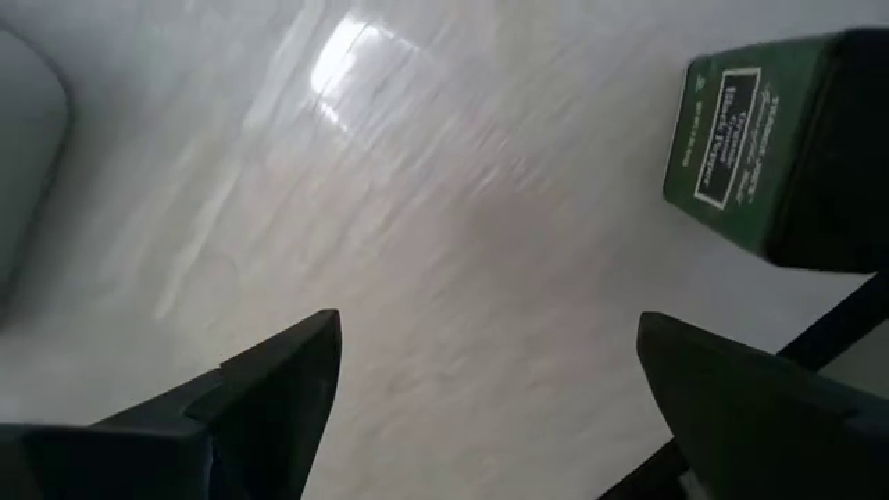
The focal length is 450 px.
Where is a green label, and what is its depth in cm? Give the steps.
Position in the image: (759, 146)
Edge pixels: (705, 222), (764, 44)
Apparent span = √((764 - 705)² + (222 - 44)²) = 188 px
Real span ≈ 5.6 cm
Distance = focal length · real span / apparent span = 450 · 5.6 / 188 = 13.4 cm
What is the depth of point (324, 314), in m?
0.102
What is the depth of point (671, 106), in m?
0.183
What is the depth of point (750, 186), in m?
0.130
